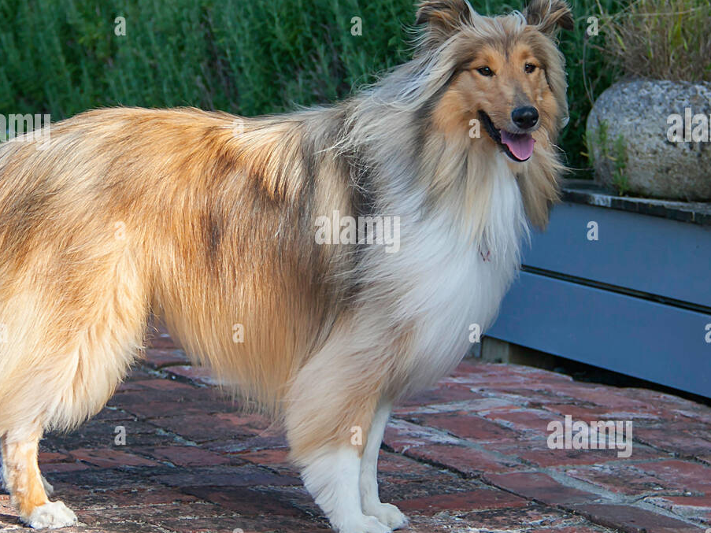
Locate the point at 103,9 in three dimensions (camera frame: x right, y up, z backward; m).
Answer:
(-2.10, 2.14, -9.75)

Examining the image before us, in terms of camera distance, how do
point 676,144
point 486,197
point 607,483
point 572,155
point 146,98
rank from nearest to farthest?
1. point 486,197
2. point 607,483
3. point 676,144
4. point 572,155
5. point 146,98

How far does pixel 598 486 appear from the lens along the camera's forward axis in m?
4.58

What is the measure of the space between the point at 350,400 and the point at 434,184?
2.56 feet

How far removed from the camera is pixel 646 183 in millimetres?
6065

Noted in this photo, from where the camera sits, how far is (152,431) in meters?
5.16

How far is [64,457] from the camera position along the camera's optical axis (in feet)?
15.7

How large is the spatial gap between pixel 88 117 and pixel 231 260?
2.54 ft

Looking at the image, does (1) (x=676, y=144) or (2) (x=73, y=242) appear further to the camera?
(1) (x=676, y=144)

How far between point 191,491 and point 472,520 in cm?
106

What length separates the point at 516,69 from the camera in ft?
12.7

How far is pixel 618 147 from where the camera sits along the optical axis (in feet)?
19.9

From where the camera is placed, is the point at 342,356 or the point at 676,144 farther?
the point at 676,144

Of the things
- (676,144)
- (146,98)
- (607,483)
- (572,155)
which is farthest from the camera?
(146,98)

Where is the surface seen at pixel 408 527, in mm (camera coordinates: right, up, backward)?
(186, -921, -4115)

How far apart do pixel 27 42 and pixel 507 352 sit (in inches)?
209

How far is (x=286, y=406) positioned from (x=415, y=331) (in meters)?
0.63

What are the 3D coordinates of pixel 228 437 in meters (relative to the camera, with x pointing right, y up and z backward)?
(-0.56, -0.75, -5.15)

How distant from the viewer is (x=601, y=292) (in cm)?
624

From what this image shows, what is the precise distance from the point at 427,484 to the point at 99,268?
1.59m

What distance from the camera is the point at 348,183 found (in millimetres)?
4012

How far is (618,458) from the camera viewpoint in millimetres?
4938

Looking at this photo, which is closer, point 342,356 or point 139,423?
point 342,356
